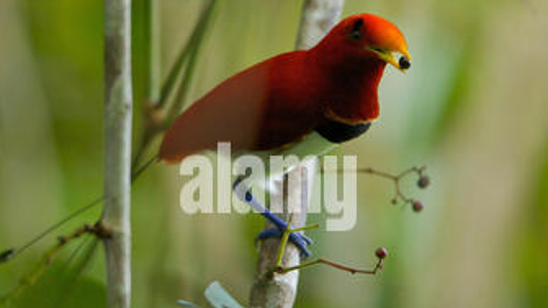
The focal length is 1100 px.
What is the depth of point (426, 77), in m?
0.67
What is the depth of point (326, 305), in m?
0.66
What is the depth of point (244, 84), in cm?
61.4
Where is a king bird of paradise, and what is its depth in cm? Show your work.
Location: (293, 105)
Endpoints: (166, 161), (404, 40)
Size in the image = √((404 − 166)² + (161 − 40)²) = 267 px
Real size ≈ 14.7 cm
Depth = focal length × real size ÷ size in the image = 1100 × 14.7 ÷ 267 = 60.6 cm
